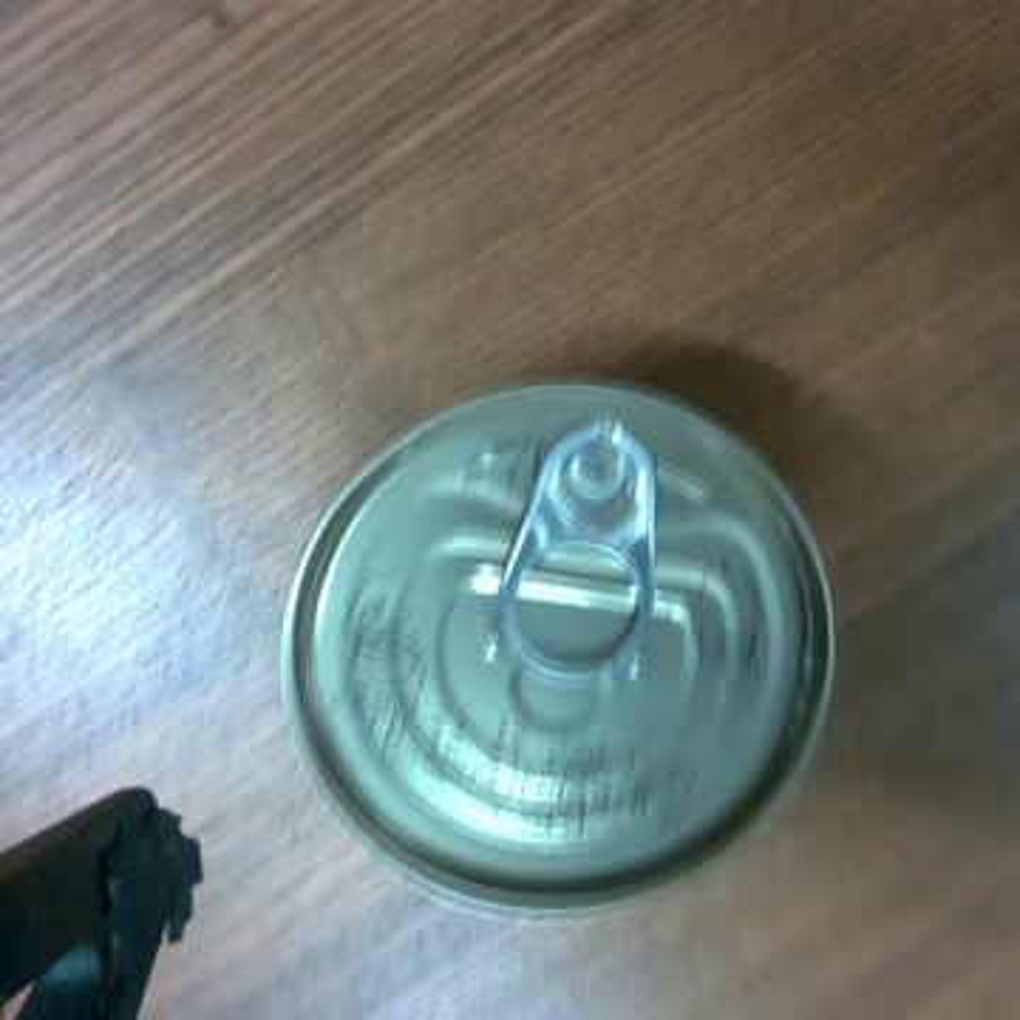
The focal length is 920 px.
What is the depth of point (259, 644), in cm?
15.3
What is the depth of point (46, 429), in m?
0.143
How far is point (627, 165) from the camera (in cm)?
14.9
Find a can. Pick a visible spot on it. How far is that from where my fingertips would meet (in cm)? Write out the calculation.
Where the fingertips would meet: pixel (626, 837), depth ≈ 9.5 cm
Can: pixel (562, 624), depth ≈ 12.6 cm
Forward = object depth − fingertip depth = 12.6 − 9.5 = 3.1 cm
Right of the fingertips ≈ -0.9 cm
Down from the fingertips ≈ -1.8 cm
Straight-line distance = √(forward² + right² + down²) = √(3.1² + (-0.9)² + (-1.8)²) = 3.7 cm
